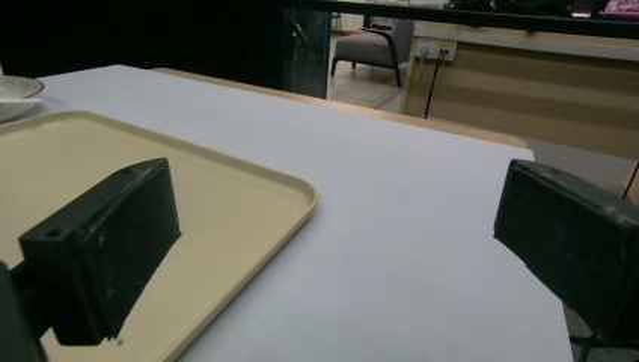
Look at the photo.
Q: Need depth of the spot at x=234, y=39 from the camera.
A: 145.4 cm.
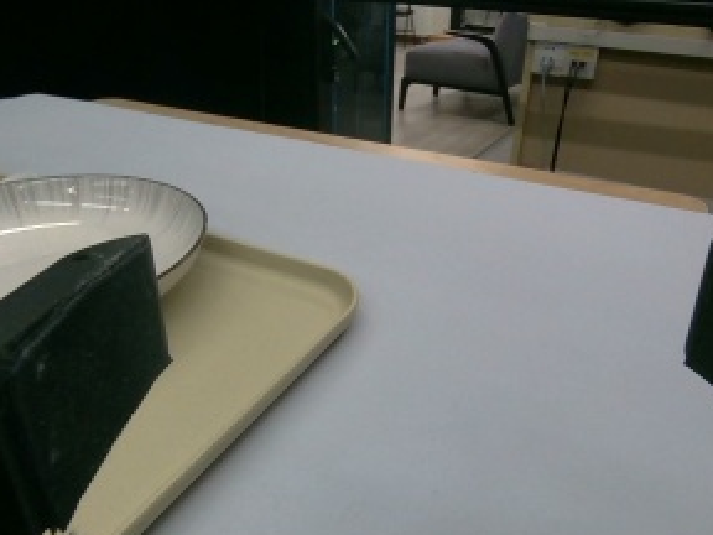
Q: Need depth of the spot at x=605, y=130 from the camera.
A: 138.1 cm.
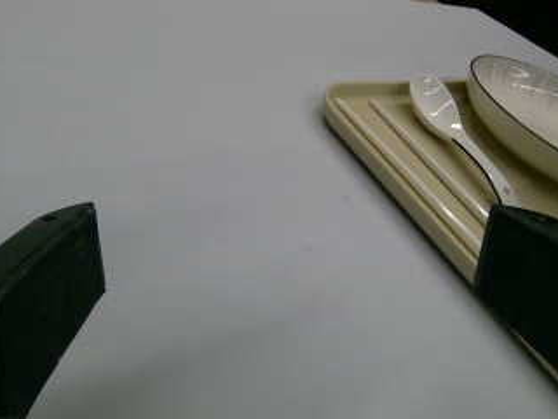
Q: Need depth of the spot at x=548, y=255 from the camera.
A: 7.7 cm.
